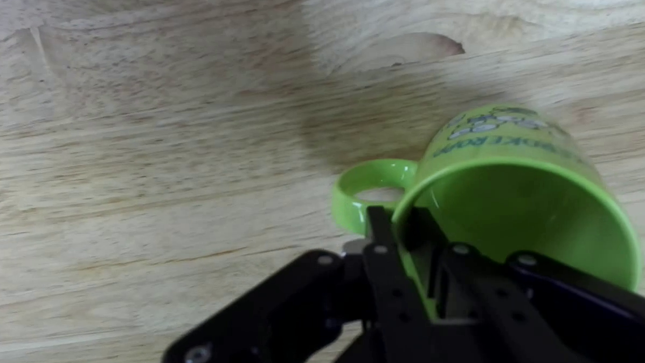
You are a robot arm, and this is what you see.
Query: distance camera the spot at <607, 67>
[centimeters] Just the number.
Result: 22.1
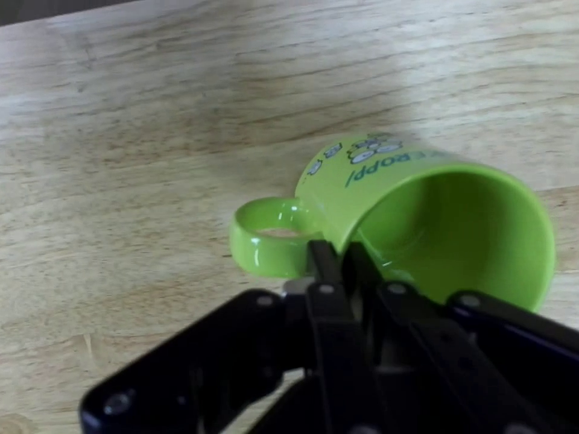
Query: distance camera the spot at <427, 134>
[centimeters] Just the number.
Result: 25.7
